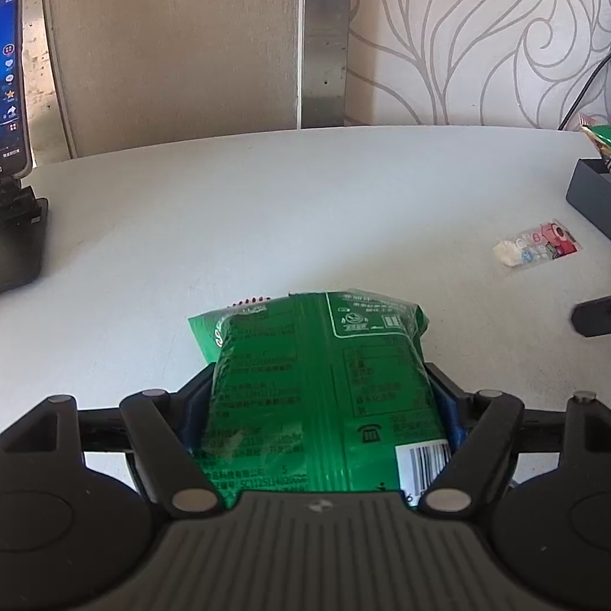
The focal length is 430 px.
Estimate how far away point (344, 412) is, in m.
0.096
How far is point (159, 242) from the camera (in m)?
0.273
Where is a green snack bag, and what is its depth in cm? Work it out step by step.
Location: (322, 390)
Endpoints: (209, 406), (432, 395)
Size in pixels = sqrt((432 - 209)^2 + (406 - 395)^2) = 223 px
Physical size ≈ 5.6 cm
Depth = focal length * physical size / size in pixels = 430 * 5.6 / 223 = 10.8 cm
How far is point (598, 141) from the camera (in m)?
0.289
